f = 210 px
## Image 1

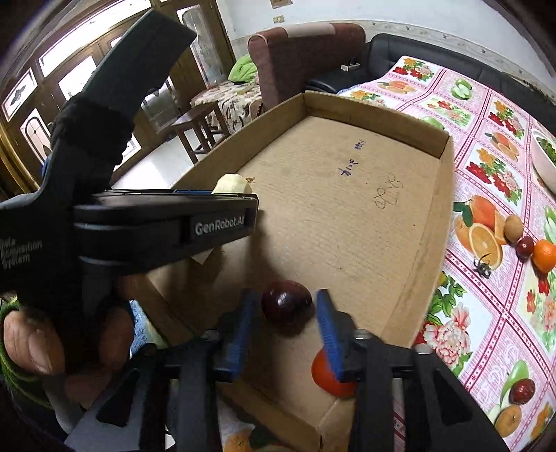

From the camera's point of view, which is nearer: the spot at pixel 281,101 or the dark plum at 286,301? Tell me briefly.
Closer: the dark plum at 286,301
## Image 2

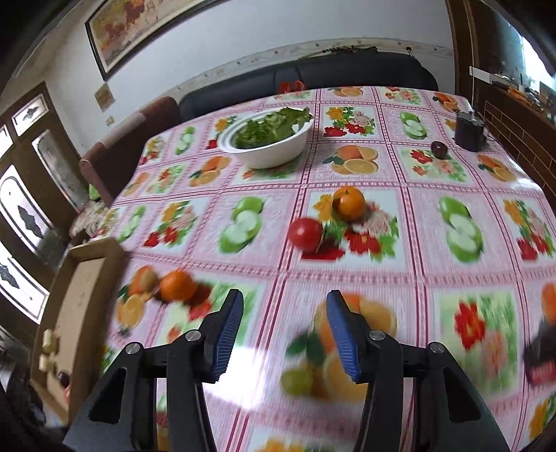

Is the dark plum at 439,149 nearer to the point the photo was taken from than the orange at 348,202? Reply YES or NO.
NO.
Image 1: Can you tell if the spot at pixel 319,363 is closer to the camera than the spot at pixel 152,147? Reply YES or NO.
YES.
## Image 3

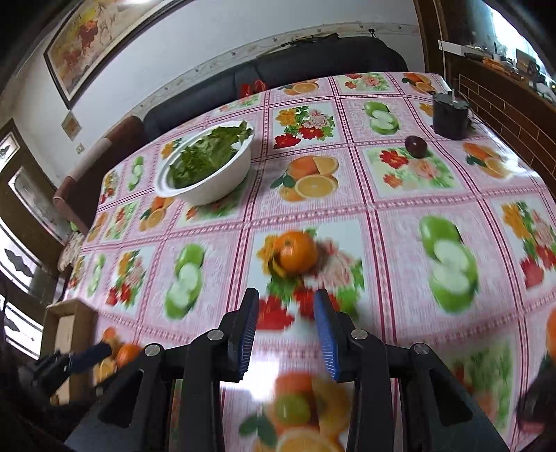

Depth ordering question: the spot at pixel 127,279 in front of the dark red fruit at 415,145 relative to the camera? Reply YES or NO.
NO.
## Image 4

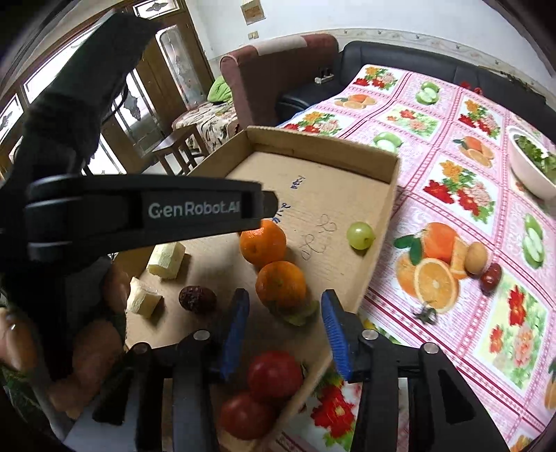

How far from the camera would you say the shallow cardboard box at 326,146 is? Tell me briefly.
I'd estimate 222 mm.
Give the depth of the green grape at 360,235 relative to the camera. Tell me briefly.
Estimated at 159 mm.
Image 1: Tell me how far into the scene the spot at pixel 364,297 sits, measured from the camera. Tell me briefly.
Looks like 130 mm.
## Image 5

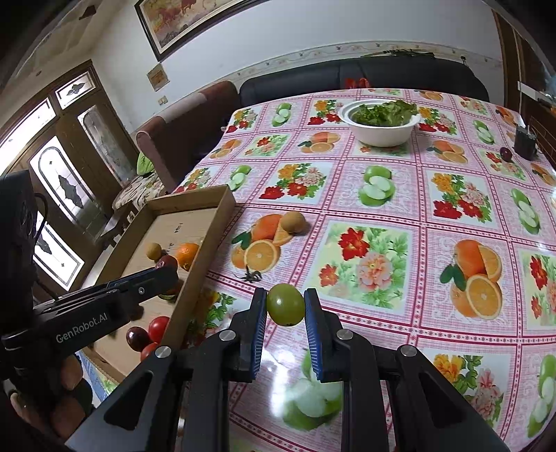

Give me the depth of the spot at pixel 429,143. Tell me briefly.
294 mm.
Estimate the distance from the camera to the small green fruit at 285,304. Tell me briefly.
I'd say 106 mm.
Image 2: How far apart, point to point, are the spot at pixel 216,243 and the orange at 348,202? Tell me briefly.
Around 150 mm, point to point.
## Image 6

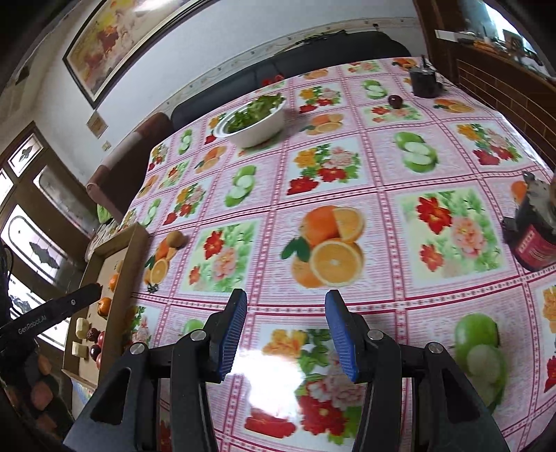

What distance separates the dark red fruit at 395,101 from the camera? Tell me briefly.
270 mm or so.
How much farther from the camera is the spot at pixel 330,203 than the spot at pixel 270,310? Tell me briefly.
The spot at pixel 330,203 is farther by 43 mm.
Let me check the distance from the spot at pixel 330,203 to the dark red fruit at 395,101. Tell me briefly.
Best guess: 246 mm.
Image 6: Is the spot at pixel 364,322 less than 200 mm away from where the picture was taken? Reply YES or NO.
YES.
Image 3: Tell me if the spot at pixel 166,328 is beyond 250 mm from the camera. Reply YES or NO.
NO.
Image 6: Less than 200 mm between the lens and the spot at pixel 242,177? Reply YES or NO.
NO.
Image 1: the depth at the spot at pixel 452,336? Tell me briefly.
The depth is 103 mm.
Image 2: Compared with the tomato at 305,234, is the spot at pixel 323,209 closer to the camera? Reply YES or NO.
NO.
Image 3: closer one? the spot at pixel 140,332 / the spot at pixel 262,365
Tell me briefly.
The spot at pixel 262,365 is closer.
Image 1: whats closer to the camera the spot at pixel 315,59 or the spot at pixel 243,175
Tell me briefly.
Closer: the spot at pixel 243,175
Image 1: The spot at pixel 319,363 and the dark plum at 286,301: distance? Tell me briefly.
Best guess: 40 mm.
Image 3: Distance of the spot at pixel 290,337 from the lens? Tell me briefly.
The camera is 143 mm from the spot at pixel 290,337.
